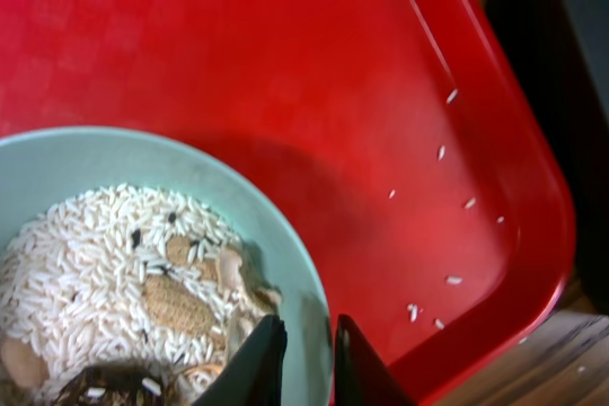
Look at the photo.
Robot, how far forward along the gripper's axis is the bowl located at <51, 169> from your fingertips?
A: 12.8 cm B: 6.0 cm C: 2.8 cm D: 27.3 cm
C: 2.8 cm
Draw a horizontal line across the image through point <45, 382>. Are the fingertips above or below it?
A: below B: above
B: above
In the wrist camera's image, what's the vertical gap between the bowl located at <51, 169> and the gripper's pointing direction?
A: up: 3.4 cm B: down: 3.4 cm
A: up: 3.4 cm
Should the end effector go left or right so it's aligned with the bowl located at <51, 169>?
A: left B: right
A: left
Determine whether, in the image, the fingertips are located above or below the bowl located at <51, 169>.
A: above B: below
B: below
